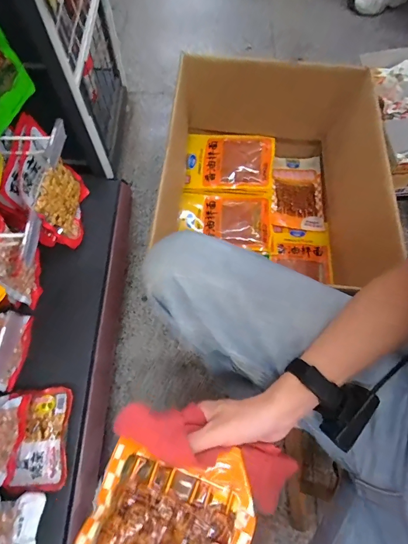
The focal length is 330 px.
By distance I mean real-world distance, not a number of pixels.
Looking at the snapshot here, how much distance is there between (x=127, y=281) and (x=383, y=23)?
1381mm

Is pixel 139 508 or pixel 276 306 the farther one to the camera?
pixel 276 306

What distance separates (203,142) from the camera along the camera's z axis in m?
0.95

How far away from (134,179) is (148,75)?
42.7 centimetres

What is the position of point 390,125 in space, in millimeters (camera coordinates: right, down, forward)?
(492, -387, 854)

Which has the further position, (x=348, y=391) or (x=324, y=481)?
(x=324, y=481)

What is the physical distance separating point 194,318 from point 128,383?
49.2 cm

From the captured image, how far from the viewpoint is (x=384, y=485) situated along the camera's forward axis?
39.5cm

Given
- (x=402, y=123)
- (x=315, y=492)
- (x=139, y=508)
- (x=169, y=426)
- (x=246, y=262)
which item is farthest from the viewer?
(x=402, y=123)

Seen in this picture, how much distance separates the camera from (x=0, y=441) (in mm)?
528

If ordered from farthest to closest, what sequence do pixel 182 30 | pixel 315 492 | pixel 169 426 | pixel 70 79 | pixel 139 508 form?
pixel 182 30, pixel 315 492, pixel 70 79, pixel 169 426, pixel 139 508

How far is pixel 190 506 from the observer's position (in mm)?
338

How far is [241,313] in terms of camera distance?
40.5 cm

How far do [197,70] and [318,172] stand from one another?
1.578ft

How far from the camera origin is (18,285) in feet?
1.92

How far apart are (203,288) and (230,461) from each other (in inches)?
7.36

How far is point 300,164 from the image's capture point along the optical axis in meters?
1.02

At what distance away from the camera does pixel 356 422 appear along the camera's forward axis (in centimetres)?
38.0

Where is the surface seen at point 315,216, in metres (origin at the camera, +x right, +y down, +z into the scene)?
(0.323, -0.164, 0.955)

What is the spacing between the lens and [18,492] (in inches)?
23.06

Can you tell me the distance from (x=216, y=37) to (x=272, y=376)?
158.9cm

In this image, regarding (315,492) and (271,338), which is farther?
(315,492)

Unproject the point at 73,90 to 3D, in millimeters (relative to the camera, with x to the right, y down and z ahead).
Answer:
(-250, -347, 607)
